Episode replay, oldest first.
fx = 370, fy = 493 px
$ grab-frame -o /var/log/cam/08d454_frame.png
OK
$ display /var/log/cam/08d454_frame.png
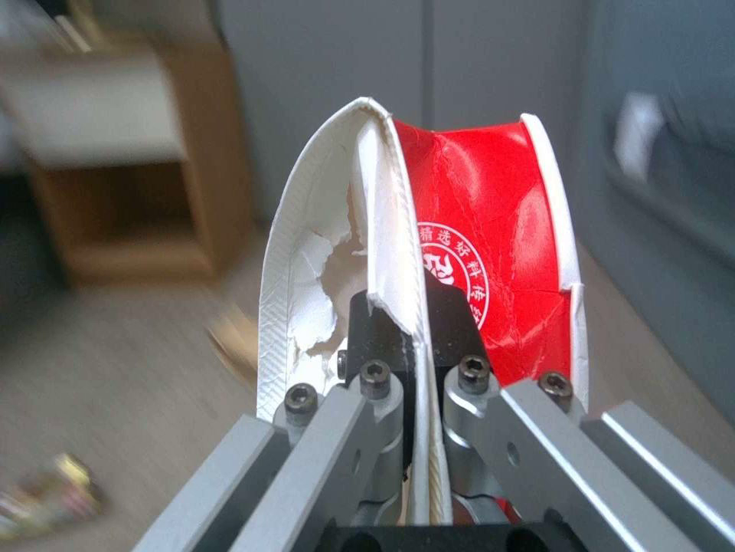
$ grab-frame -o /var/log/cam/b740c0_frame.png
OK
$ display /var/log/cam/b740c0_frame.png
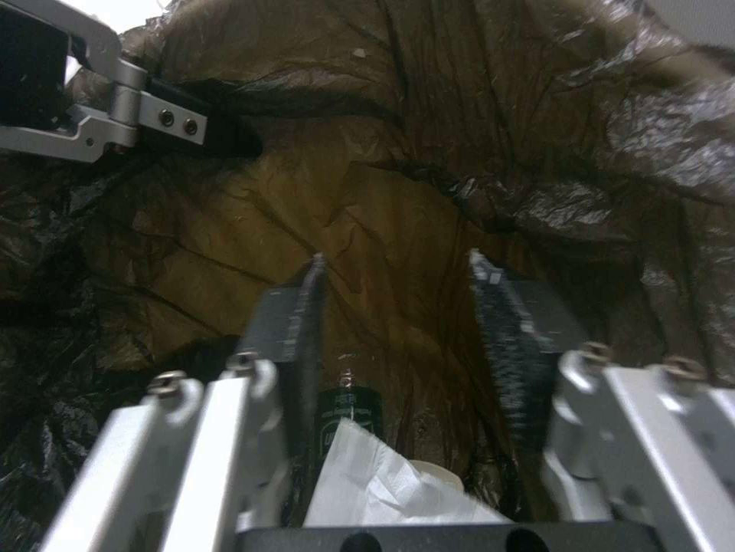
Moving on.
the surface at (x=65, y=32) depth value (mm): 150
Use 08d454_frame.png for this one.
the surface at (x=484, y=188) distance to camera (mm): 169
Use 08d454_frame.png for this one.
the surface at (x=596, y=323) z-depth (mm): 670
